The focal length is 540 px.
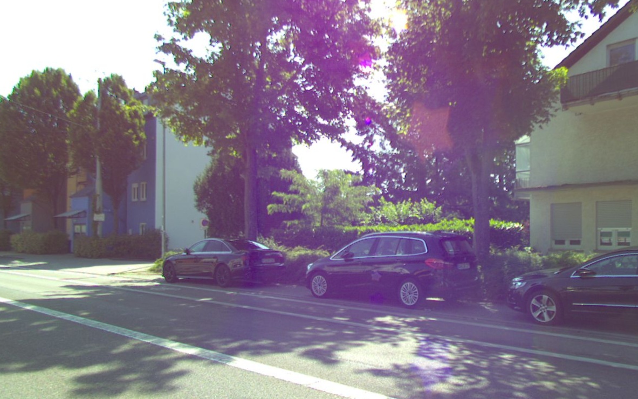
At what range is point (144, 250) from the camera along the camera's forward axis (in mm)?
34908

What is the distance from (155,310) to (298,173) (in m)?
17.3

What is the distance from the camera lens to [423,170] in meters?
34.4

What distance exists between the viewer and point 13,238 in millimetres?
48292

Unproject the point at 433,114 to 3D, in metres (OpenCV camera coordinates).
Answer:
(2.96, -2.13, 13.74)

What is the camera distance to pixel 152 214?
36.5 m

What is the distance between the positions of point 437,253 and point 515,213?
86.3 ft

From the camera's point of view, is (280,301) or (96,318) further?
(280,301)

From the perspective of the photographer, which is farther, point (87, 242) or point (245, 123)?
point (87, 242)

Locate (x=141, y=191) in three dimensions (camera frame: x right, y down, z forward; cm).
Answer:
(-1201, -48, 3798)

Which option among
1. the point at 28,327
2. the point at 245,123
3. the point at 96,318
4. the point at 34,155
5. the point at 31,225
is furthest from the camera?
the point at 31,225

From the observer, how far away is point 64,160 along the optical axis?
133ft

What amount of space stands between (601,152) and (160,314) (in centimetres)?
1581

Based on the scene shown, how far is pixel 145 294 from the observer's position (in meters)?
14.4

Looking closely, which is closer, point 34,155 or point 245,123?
point 245,123

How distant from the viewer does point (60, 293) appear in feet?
46.5

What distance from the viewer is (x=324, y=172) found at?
2306 centimetres

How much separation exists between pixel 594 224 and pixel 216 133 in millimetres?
14230

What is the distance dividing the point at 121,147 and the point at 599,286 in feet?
97.4

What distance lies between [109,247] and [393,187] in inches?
719

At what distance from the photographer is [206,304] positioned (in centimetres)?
1177

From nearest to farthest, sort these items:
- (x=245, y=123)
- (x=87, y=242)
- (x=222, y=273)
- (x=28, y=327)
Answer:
1. (x=28, y=327)
2. (x=222, y=273)
3. (x=245, y=123)
4. (x=87, y=242)

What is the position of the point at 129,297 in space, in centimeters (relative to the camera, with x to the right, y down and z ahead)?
(-456, 232, 1342)
